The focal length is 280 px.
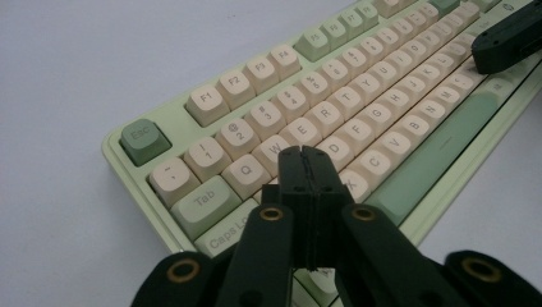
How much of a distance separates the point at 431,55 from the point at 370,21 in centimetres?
5.1

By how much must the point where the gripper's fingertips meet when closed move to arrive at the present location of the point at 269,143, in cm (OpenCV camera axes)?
(-1.1, -1.3, 2.8)

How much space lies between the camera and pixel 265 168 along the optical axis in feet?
0.450

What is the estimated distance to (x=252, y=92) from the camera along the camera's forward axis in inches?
6.28

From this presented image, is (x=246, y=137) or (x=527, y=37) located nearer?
(x=246, y=137)

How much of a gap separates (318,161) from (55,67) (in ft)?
0.758

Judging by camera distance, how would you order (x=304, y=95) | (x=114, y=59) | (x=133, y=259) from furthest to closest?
(x=114, y=59), (x=304, y=95), (x=133, y=259)

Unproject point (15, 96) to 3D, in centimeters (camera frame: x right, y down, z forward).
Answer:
(-17.9, -4.0, 19.4)

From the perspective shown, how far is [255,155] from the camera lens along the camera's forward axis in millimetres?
140

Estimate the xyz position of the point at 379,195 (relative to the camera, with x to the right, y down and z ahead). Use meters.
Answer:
(0.052, 0.020, 0.133)

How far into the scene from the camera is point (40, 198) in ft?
0.501

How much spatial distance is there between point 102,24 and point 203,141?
0.630ft

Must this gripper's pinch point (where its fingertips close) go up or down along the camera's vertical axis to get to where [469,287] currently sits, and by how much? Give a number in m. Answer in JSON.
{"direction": "down", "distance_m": 0.018}

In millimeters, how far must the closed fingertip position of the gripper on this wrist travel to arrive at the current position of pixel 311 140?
38

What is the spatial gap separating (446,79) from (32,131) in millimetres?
274

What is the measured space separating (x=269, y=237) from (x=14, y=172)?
0.592ft

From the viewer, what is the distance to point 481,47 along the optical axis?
17.2 cm

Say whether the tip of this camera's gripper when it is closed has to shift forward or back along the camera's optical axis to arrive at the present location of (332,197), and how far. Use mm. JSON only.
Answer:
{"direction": "back", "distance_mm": 40}

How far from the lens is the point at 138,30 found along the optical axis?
0.794 ft

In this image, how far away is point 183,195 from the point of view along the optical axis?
4.94 inches

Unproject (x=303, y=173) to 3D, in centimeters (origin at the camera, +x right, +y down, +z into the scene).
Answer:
(1.0, 0.6, 8.2)

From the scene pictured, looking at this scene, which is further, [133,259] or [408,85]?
[408,85]

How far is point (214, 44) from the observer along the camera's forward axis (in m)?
0.235

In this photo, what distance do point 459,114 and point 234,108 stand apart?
13.2 cm

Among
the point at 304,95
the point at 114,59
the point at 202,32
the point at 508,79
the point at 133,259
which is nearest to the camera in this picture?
the point at 133,259

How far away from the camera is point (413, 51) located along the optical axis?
19.2 cm

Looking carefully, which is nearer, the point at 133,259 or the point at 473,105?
the point at 133,259
